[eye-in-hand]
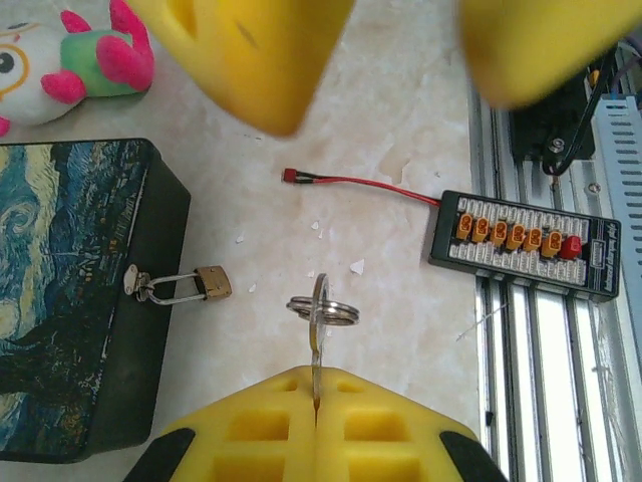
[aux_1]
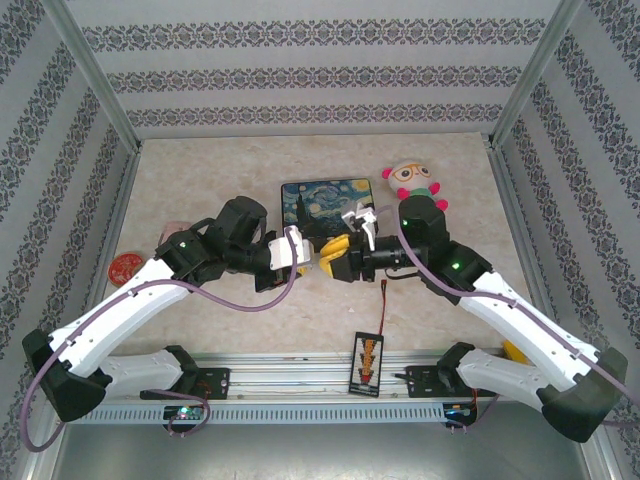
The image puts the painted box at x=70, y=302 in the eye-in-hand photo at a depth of 11 in.
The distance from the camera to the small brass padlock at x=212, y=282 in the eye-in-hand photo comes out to 14 in.
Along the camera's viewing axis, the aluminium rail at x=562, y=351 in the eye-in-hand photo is 12 in out.
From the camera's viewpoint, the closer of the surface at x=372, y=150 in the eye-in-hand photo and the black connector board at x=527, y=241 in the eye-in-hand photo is the black connector board at x=527, y=241 in the eye-in-hand photo.
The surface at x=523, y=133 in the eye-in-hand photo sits 15 in from the camera.
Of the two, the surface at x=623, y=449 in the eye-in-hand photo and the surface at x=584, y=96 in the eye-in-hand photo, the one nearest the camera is the surface at x=623, y=449 in the eye-in-hand photo.
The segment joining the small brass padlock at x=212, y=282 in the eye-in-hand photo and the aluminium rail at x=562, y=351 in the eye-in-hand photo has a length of 11 in.
